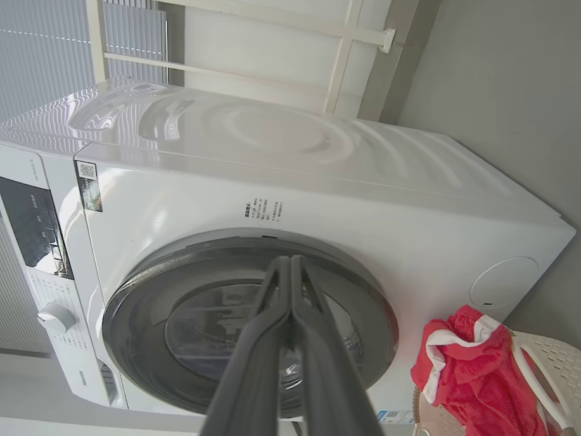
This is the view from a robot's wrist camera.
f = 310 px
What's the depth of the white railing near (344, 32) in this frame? The white railing near (344, 32) sits about 1182 mm away.
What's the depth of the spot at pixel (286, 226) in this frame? The spot at pixel (286, 226) sits about 410 mm away.
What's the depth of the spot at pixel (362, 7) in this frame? The spot at pixel (362, 7) sits about 1167 mm away.
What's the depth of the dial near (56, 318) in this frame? The dial near (56, 318) sits about 485 mm away.
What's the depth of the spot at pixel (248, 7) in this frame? The spot at pixel (248, 7) sits about 1129 mm away.
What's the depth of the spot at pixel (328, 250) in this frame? The spot at pixel (328, 250) sits about 418 mm away.
